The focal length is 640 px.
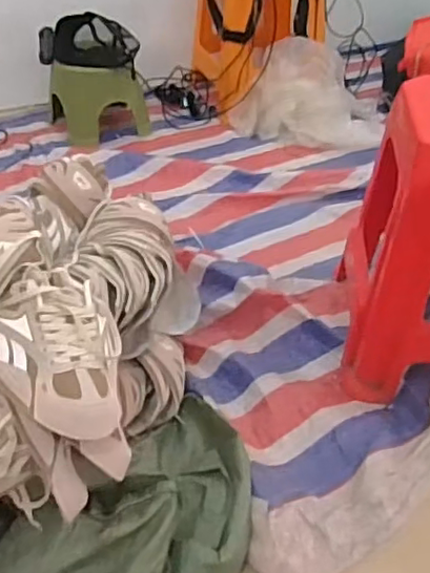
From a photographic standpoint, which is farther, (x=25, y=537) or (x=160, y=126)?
(x=160, y=126)

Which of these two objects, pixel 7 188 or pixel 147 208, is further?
pixel 7 188

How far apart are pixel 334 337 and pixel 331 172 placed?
20.77 inches

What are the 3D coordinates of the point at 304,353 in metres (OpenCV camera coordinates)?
(0.170, 0.127, 1.211)

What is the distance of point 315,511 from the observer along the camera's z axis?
97.1 cm

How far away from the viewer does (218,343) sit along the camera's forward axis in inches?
47.77

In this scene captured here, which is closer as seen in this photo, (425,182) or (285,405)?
(425,182)

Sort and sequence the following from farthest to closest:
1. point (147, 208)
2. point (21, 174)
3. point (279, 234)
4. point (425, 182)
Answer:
point (21, 174), point (279, 234), point (147, 208), point (425, 182)

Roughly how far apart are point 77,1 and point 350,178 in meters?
1.07

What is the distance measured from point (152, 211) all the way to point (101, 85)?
2.644 feet

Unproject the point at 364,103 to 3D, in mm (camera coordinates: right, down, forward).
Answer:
(436, -536, 1855)

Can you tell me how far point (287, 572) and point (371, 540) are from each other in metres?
0.14

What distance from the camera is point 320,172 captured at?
5.203 feet

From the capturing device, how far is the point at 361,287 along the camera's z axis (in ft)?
3.69

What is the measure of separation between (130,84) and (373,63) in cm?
82.2

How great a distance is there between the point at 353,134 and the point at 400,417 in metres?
0.93

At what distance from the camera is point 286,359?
1.21 m

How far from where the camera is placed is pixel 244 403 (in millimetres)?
1120

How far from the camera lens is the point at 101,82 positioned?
5.711 feet

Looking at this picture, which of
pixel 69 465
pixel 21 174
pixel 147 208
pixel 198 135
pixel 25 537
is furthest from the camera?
pixel 198 135

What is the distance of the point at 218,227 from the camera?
1508 mm

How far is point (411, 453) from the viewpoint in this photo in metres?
1.04

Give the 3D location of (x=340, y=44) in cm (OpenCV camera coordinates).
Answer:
(37.5, -72.5, 190.0)
